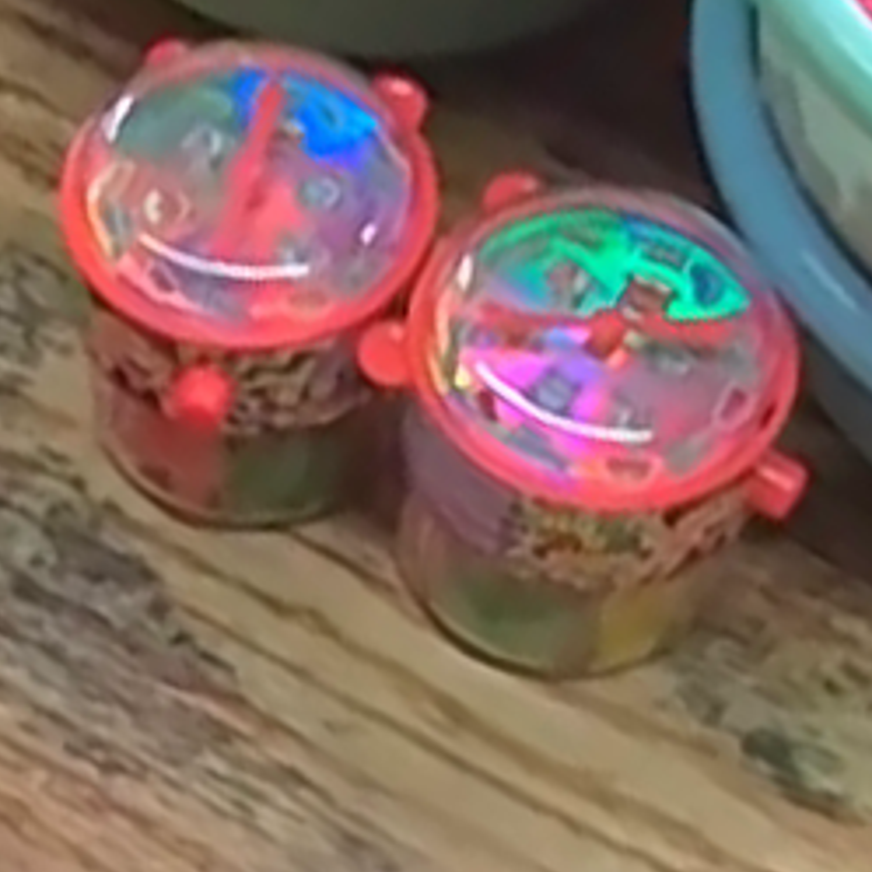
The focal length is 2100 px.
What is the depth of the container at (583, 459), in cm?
37.8
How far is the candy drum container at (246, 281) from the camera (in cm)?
38.9
